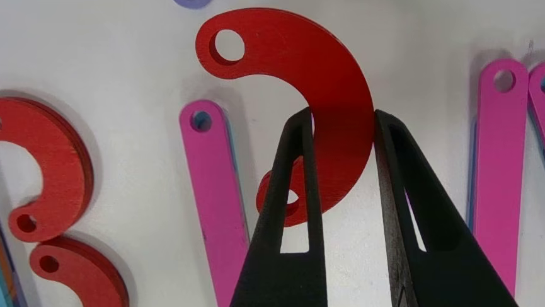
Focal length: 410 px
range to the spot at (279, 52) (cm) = 12.2
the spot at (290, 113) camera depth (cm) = 18.6
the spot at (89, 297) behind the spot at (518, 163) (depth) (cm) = 4.9
